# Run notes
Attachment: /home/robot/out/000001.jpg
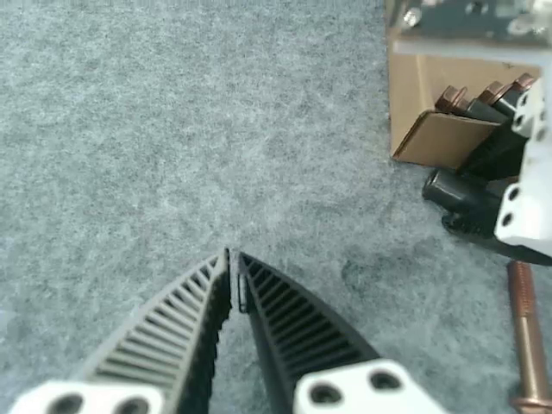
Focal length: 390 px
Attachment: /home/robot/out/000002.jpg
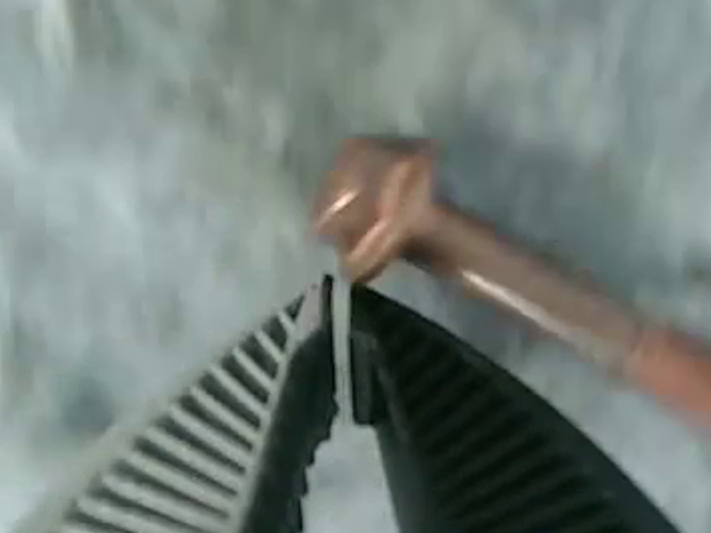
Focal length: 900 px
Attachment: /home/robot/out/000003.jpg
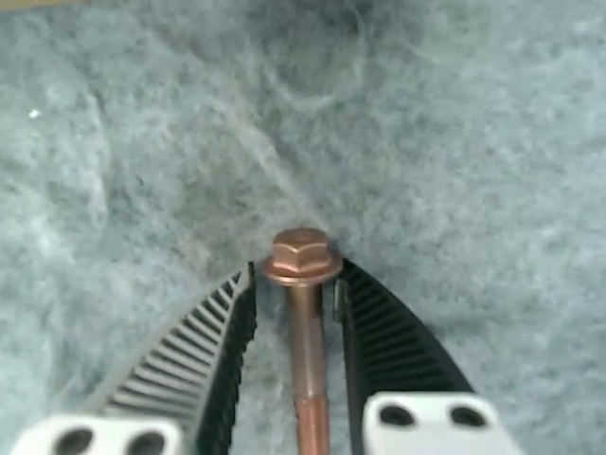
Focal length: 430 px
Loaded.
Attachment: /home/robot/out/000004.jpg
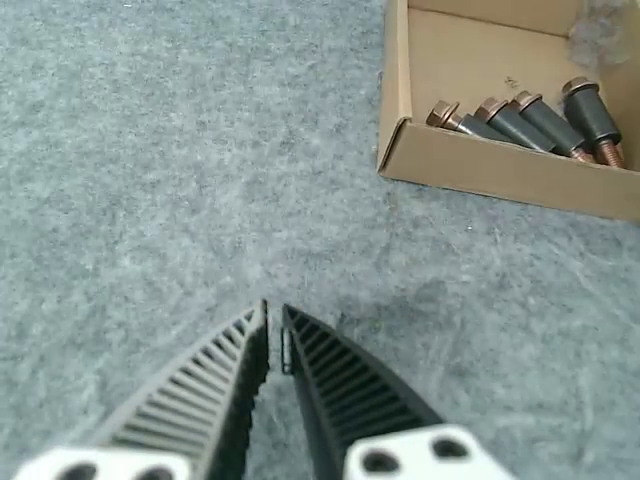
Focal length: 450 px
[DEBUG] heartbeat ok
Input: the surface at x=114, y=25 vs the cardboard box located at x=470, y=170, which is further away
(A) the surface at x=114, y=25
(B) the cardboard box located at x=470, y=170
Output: (A) the surface at x=114, y=25
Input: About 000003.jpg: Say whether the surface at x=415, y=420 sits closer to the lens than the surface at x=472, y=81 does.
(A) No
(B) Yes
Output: (B) Yes
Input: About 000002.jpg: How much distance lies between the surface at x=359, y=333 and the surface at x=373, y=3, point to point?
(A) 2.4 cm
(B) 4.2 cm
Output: (B) 4.2 cm
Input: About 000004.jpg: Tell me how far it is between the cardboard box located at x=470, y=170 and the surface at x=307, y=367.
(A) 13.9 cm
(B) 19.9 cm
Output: (A) 13.9 cm
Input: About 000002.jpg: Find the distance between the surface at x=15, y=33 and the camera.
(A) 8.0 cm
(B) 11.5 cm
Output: (B) 11.5 cm
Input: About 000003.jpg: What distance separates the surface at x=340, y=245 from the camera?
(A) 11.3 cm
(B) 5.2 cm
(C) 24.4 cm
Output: (A) 11.3 cm
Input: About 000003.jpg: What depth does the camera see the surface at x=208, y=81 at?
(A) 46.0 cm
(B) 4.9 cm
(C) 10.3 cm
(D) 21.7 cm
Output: (C) 10.3 cm
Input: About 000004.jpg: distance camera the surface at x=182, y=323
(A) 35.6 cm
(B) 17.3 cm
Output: (B) 17.3 cm
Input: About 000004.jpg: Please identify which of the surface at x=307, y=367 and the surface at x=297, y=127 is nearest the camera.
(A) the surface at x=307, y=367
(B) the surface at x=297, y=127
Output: (A) the surface at x=307, y=367
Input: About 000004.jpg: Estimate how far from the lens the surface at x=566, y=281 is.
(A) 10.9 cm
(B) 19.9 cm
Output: (B) 19.9 cm
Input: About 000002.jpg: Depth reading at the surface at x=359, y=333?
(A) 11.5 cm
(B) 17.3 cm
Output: (A) 11.5 cm
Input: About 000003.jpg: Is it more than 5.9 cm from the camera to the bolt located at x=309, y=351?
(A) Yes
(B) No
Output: (A) Yes
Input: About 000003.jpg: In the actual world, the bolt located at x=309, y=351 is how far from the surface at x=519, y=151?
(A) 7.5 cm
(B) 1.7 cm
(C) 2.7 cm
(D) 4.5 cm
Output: (A) 7.5 cm
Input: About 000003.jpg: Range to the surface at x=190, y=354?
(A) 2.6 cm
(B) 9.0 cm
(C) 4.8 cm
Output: (B) 9.0 cm
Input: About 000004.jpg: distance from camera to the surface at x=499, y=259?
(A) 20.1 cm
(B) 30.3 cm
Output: (A) 20.1 cm
